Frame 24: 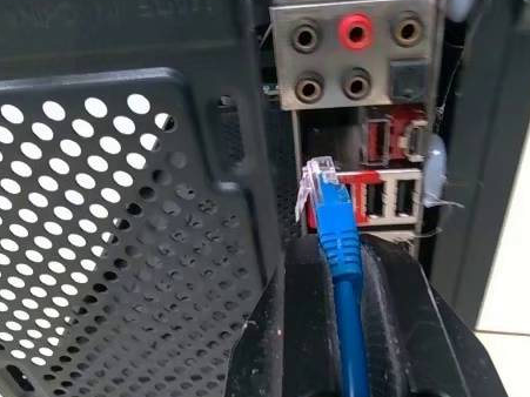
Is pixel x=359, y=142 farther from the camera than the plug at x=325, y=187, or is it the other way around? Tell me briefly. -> Pixel x=359, y=142 is further away.
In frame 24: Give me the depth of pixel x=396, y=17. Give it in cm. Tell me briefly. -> I'd estimate 10.3cm.
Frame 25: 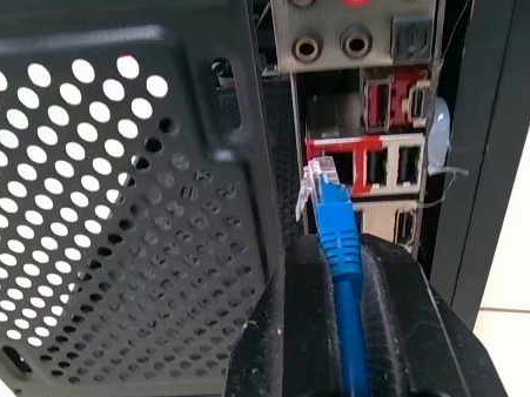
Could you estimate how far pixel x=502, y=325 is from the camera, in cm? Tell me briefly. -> 22.1cm, roughly.
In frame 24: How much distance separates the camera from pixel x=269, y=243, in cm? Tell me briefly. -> Its depth is about 14.3cm.
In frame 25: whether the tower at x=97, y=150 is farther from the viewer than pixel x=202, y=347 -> no
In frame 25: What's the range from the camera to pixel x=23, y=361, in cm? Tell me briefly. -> Approximately 19.4cm.
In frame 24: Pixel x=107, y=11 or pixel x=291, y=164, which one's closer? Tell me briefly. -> Pixel x=107, y=11, I think.
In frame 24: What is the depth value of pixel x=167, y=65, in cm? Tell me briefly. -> Roughly 11.0cm.
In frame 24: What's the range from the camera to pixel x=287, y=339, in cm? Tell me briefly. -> I'd say 6.3cm.
